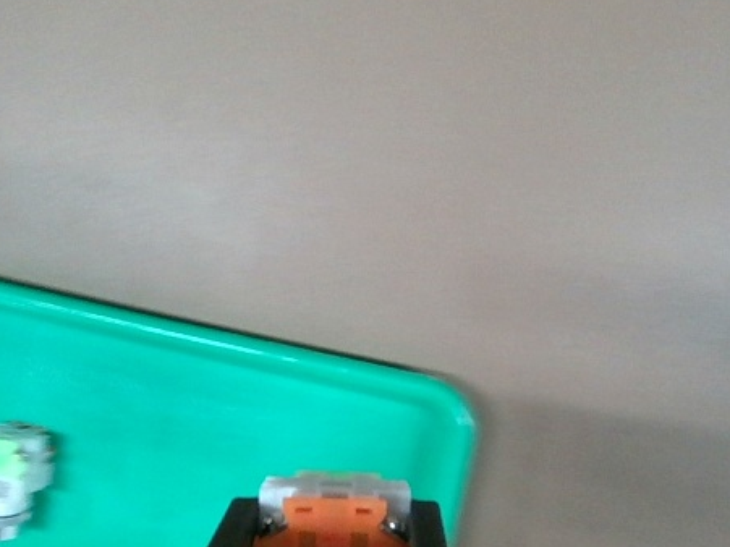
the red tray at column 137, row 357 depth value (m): not in this picture
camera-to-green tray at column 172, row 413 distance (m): 0.356
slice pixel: no slice in this image
